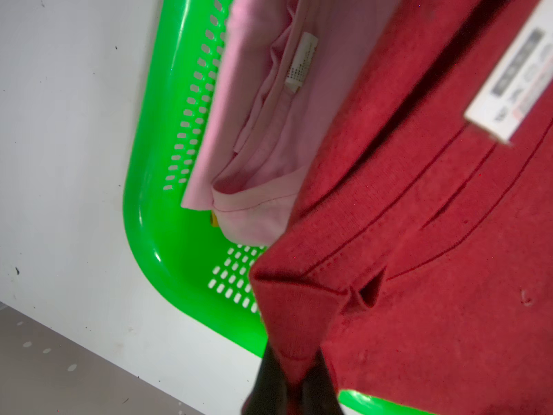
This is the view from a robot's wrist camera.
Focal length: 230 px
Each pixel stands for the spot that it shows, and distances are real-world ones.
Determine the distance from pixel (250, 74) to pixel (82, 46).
0.200 metres
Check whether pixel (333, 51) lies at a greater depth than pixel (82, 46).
No
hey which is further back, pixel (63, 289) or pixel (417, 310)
Pixel (63, 289)
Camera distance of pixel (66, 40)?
0.241 metres
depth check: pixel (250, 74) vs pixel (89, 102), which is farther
Pixel (89, 102)
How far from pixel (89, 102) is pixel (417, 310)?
0.333 metres
